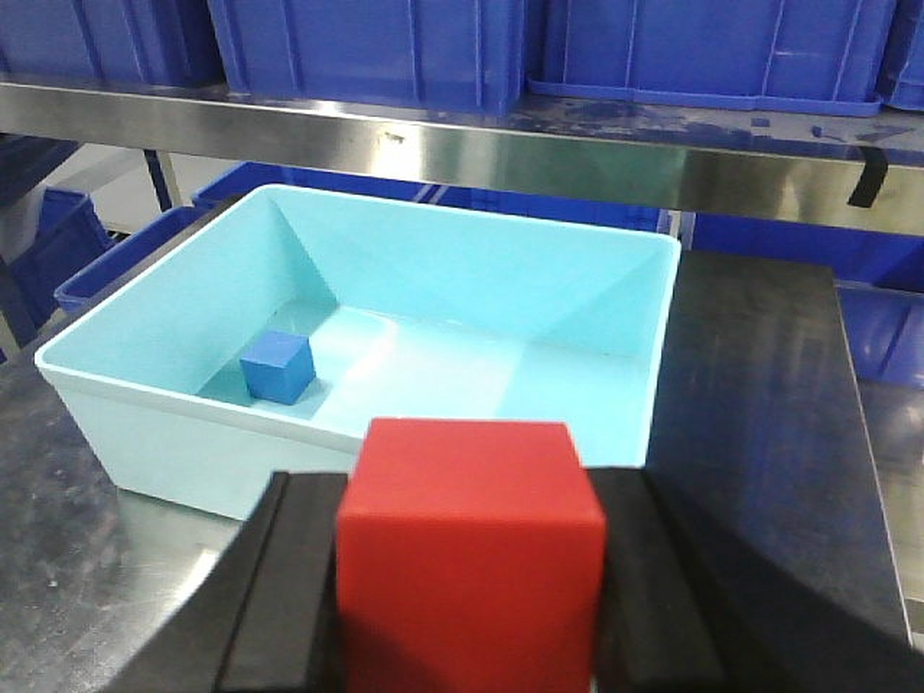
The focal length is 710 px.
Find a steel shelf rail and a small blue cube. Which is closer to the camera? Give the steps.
Steel shelf rail: pixel (433, 136), depth ≈ 66.6 cm
Small blue cube: pixel (275, 365), depth ≈ 47.4 cm
Depths: 47.4 < 66.6
Closer to the camera: small blue cube
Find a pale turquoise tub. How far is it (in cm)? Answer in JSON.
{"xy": [173, 441], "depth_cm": 37.9}
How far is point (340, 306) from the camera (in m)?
0.591
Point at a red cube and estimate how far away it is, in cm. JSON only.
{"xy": [469, 556], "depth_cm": 8.8}
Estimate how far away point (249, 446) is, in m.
0.362
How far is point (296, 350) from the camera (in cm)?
48.8
